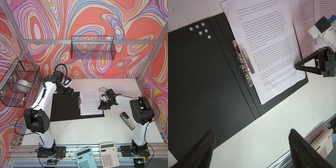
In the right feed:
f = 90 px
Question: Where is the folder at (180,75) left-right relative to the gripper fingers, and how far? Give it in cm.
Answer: Left 17.0 centimetres

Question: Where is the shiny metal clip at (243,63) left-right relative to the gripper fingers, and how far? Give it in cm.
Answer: Left 1.6 centimetres

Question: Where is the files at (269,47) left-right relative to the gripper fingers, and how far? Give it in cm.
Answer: Right 6.7 centimetres

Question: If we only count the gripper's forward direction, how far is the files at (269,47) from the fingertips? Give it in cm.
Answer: 25.7 centimetres

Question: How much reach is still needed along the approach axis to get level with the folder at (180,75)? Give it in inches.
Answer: 6.2 inches

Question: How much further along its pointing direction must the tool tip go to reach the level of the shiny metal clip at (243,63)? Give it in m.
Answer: 0.209 metres

